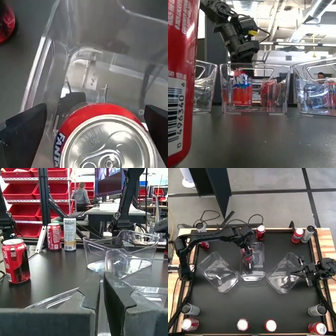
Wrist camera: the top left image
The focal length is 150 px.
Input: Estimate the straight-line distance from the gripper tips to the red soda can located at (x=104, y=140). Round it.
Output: 3 cm in a straight line.
